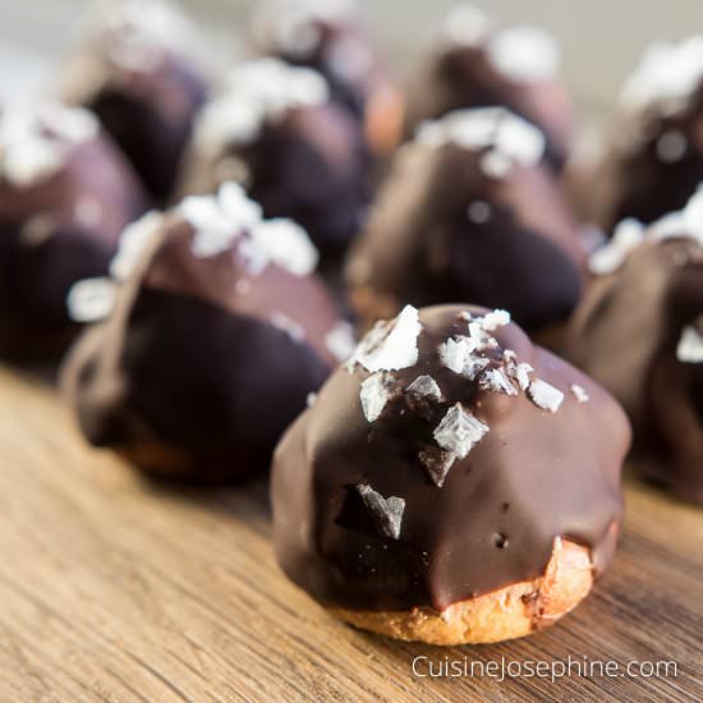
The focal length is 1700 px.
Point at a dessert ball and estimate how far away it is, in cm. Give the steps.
Position in the image: (451, 482)
Edges: (275, 541), (628, 426)
Span in the image = √((628 - 275)² + (541 - 426)²) = 371 px
Real span ≈ 4.8 cm
Depth = focal length × real span / span in the image = 1700 × 4.8 / 371 = 22.0 cm
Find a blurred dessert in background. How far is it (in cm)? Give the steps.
Position in the image: (203, 341)
Edges: (132, 462), (275, 221)
Span in the image = √((275 - 132)² + (462 - 221)²) = 280 px
Real span ≈ 4.2 cm
Depth = focal length × real span / span in the image = 1700 × 4.2 / 280 = 25.5 cm
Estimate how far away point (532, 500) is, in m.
0.22
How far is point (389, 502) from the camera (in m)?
0.22
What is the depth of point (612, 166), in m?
0.30
